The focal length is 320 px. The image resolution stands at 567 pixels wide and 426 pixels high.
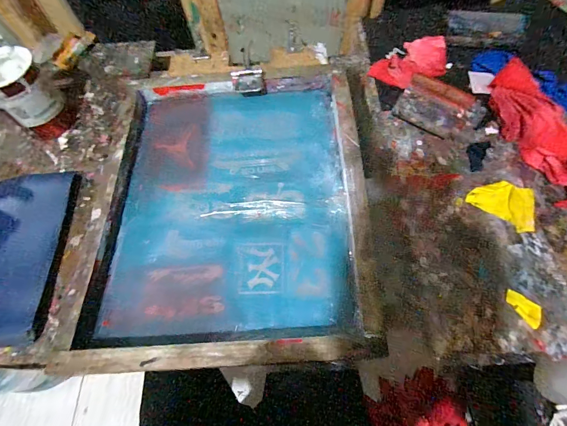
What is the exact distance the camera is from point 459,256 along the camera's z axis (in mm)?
510

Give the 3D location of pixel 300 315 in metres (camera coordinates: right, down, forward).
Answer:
(0.025, 0.154, 0.481)

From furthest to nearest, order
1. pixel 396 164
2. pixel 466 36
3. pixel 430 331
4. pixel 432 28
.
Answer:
pixel 432 28 > pixel 466 36 > pixel 396 164 > pixel 430 331

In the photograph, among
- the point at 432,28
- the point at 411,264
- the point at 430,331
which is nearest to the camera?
the point at 430,331

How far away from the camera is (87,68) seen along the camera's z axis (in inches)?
29.21

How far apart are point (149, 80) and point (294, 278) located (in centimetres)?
52.2

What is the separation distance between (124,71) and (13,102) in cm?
24.6

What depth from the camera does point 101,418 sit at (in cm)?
104.5

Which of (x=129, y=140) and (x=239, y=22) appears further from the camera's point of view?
(x=239, y=22)

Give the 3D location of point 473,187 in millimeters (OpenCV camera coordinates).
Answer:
(335, -44, 562)

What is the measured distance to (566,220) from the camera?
529 mm

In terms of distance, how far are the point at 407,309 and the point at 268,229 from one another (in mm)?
251

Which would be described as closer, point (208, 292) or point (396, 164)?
point (208, 292)

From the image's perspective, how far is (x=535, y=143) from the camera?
569 mm

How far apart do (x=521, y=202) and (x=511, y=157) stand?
4.00 inches

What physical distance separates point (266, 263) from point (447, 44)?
25.87 inches

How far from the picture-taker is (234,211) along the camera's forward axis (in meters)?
0.561

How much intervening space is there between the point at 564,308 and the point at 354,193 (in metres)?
0.340

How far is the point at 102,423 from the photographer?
104.1 centimetres

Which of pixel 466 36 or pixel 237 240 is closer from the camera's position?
pixel 237 240

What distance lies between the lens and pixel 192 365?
1.394 ft

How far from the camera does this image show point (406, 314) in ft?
1.581

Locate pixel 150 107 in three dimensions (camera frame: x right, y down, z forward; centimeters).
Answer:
(-28.0, -22.2, 67.4)
